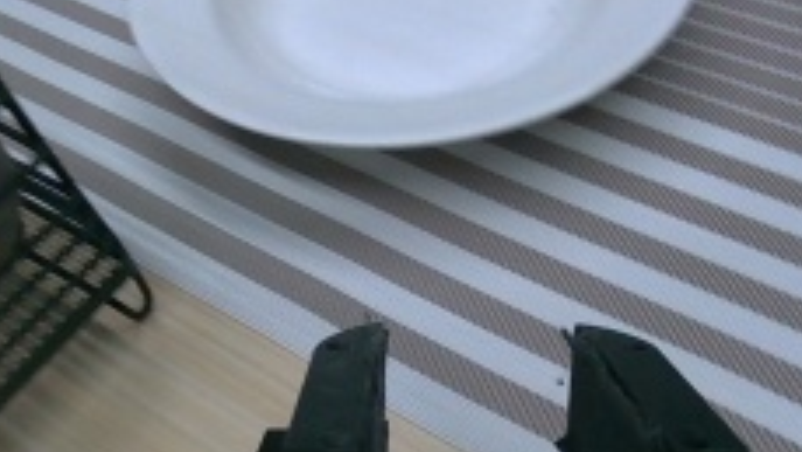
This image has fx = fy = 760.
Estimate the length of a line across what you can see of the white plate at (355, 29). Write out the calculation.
Actual size ~ 18.2 cm
Opposite edges: (134, 31), (670, 31)
Size in the image = 670 - 134 = 536 px
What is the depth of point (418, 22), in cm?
29.8
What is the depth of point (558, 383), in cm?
21.9
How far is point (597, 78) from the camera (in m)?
0.233
